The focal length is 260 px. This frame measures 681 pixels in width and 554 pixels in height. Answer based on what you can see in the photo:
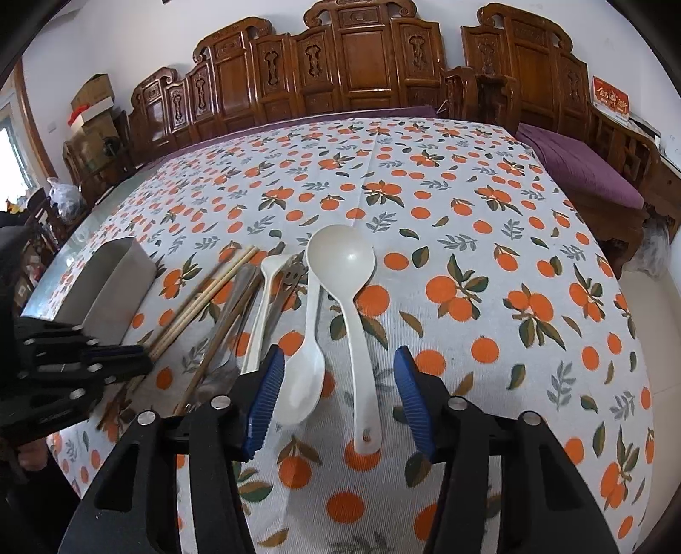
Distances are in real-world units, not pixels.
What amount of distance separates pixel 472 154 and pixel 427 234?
23.4 cm

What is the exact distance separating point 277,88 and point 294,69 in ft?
0.439

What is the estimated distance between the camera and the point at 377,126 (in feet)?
1.554

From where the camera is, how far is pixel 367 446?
128 mm

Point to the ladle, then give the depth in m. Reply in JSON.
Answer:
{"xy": [356, 324], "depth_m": 0.172}

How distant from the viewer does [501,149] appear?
0.357 m

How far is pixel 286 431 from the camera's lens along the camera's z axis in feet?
0.471

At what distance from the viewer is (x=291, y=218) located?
28.4cm

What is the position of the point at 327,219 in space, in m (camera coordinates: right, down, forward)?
(-0.012, -0.072, 0.273)

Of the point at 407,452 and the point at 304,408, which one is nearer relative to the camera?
the point at 407,452

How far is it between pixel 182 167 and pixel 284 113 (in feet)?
2.530

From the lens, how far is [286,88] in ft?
3.281

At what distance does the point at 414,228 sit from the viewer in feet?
0.799

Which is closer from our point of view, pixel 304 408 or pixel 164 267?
pixel 304 408

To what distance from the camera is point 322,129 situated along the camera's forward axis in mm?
506

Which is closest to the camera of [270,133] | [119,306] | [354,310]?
[354,310]

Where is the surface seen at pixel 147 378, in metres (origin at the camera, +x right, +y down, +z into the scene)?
(-0.171, 0.081, 0.178)

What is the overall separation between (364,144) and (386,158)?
0.080 meters
